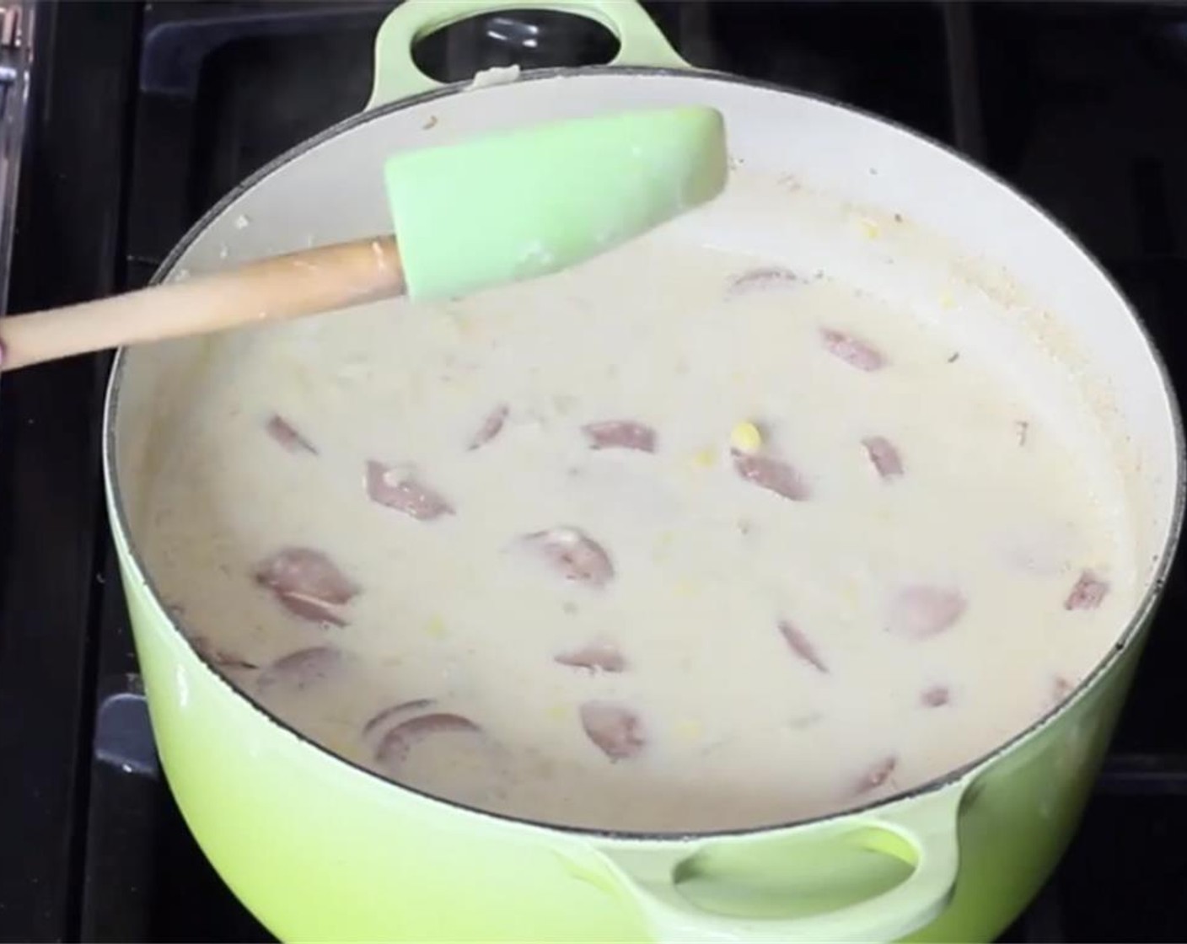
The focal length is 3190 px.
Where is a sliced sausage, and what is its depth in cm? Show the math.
Pixel: (308, 583)
Edge pixels: (262, 562), (348, 602)
Apparent size = sqrt((348 - 262)^2 + (602 - 562)^2) = 95 px
Actual size ≈ 2.5 cm
Distance = focal length * actual size / apparent size = 3190 * 2.5 / 95 = 83.9 cm
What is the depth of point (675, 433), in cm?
89.2
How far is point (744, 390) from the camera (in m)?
0.903
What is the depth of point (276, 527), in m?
0.859
